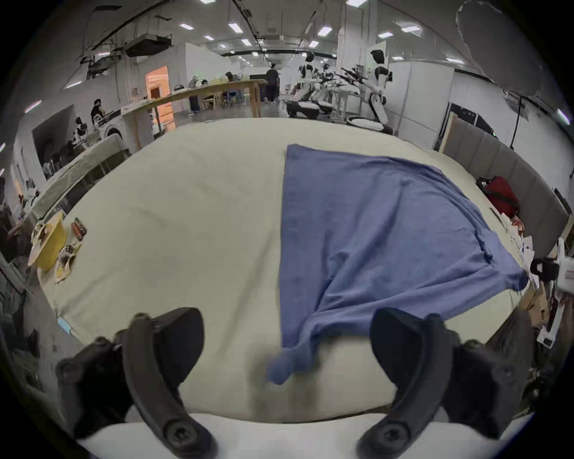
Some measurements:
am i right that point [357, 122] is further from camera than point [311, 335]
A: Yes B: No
A
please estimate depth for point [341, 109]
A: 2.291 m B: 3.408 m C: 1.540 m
B
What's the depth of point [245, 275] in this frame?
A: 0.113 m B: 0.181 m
B
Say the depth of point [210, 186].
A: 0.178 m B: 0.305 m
B
